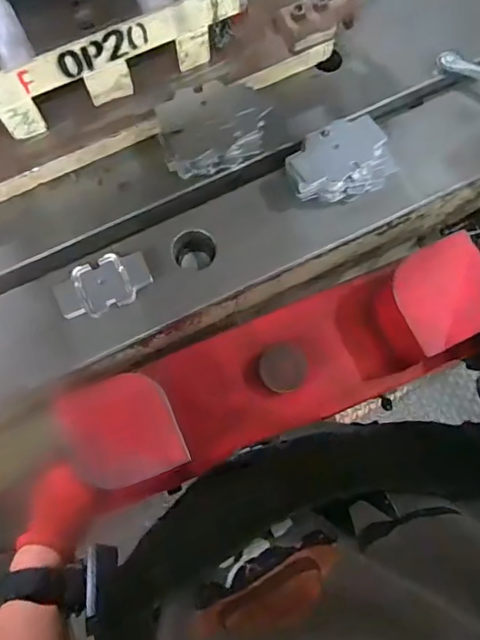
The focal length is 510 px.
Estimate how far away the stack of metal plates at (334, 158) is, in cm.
57.6
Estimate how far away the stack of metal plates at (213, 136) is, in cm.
58.6
